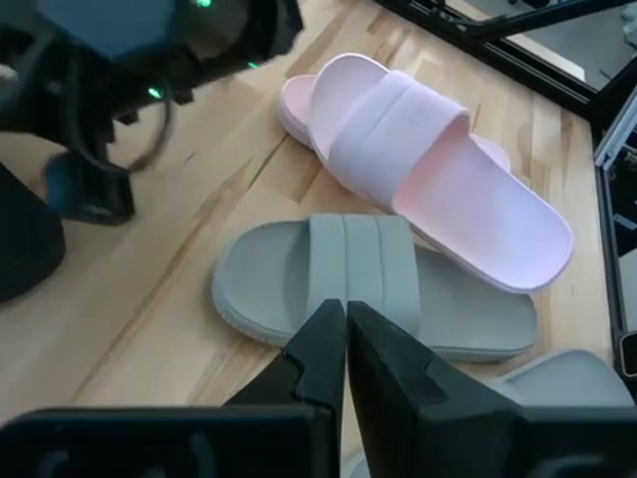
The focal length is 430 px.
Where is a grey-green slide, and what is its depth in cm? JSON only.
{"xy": [336, 256], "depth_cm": 29.2}
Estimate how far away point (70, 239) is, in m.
0.294
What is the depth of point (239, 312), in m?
0.284
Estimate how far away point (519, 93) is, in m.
0.686
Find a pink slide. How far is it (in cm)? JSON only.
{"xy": [384, 130], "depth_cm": 33.0}
